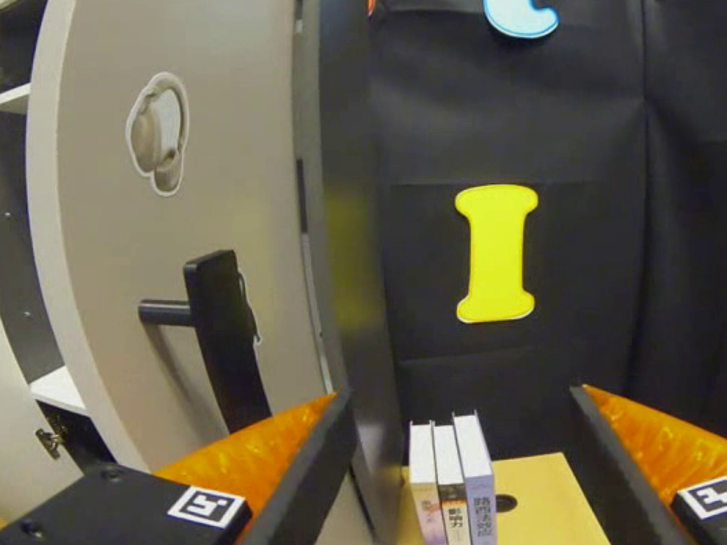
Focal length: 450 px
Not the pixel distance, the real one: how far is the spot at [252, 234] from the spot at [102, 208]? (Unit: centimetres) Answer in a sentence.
A straight line from the spot at [252, 234] to the spot at [102, 208] would be 13 centimetres long.
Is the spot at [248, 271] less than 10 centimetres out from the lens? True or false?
False
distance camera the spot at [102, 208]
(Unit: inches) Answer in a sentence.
The distance from the camera to the spot at [102, 208] is 5 inches.
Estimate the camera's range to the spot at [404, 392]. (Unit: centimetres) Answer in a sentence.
The range from the camera to the spot at [404, 392] is 99 centimetres.
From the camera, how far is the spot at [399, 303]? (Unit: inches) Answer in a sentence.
The spot at [399, 303] appears at a camera distance of 36 inches.
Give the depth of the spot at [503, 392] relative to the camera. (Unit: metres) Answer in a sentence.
The z-distance from the camera to the spot at [503, 392] is 0.97 metres.
